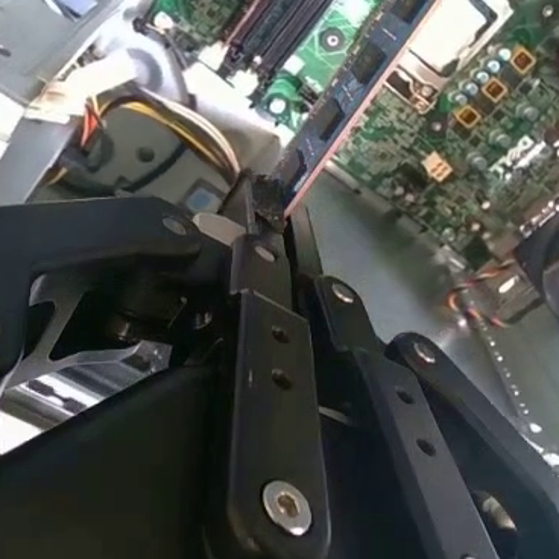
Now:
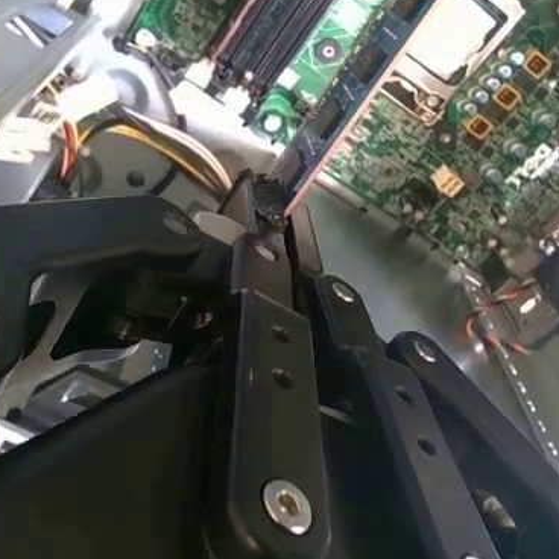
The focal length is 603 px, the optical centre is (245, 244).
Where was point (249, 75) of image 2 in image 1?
[258, 59]
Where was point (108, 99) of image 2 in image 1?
[125, 76]
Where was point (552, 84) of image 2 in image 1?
[536, 81]
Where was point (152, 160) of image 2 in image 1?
[163, 136]
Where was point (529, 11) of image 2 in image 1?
[517, 11]
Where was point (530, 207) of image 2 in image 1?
[512, 194]
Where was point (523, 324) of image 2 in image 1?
[502, 302]
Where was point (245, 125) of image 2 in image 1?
[252, 106]
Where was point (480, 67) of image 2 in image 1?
[471, 61]
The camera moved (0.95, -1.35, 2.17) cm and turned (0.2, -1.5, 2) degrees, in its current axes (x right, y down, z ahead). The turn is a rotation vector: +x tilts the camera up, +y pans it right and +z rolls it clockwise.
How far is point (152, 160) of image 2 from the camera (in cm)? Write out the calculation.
Match in image 1: (163, 136)
Lens distortion: small
Without the rotation = (163, 136) rotated by (-0.2, 1.5, -2) degrees = (175, 141)
Shift in x = 175 − 152 = 23 px
Pixels from centre = 175 − 245 = -70 px
Depth = (focal length × move right − pixels from centre × move ahead) ÷ shift = (603 × 0.95 − (-70) × 2.17) ÷ 23 = (572.85 − (-151.9)) ÷ 23 = 724.75 ÷ 23 = 31.5 cm
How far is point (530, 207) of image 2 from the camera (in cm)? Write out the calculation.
Match in image 1: (512, 194)
Lens distortion: small
Without the rotation = (512, 194) rotated by (-0.2, 1.5, -2) degrees = (529, 186)
Shift in y = 186 − 207 = -21 px
Pixels from centre = 186 − 244 = -58 px
Depth = (focal length × move down − pixels from centre × move ahead) ÷ shift = (603 × (-1.35) − (-58) × 2.17) ÷ (-21) = (-814.05 − (-125.86)) ÷ (-21) = -688.19 ÷ (-21) = 32.8 cm
